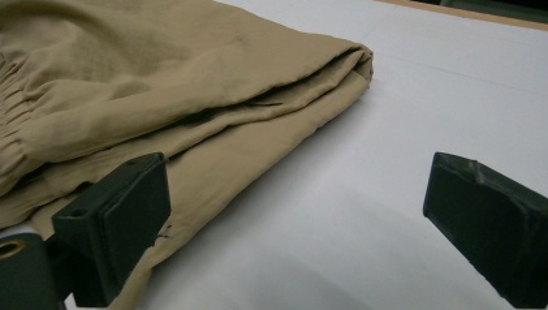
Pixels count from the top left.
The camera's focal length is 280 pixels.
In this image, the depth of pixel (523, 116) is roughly 215 millimeters.
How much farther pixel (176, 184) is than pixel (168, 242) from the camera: 20 millimeters.
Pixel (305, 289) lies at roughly 127 millimeters from the camera.
